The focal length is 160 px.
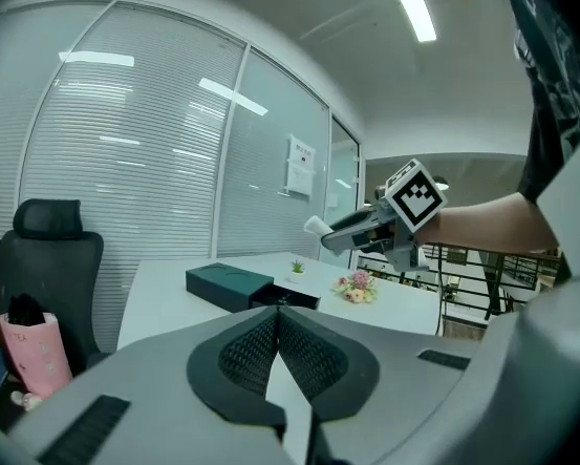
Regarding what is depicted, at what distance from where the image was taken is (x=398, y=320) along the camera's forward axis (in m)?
0.393

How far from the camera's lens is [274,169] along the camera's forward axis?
114.8 centimetres

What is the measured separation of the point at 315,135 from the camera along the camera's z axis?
4.821 feet

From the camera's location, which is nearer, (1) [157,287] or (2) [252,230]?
(1) [157,287]

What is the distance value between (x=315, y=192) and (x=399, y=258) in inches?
54.54

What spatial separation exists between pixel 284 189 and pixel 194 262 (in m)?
0.854

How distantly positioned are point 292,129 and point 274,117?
205 mm

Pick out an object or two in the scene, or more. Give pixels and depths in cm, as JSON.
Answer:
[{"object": "box", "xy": [221, 282], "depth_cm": 39.6}]

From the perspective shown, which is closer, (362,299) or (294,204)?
(362,299)

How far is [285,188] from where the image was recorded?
1.249 m

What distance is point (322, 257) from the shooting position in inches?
70.77

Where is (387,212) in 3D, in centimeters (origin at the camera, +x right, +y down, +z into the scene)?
(14.2, -2.9, 21.4)

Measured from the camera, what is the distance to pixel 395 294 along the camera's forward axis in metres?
0.588

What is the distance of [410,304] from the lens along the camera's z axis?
487 millimetres

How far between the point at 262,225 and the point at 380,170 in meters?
3.301

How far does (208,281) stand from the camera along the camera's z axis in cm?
39.6

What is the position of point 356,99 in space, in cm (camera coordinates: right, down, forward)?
(118.2, -227.7, 216.8)

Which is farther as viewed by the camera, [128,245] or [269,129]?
[269,129]
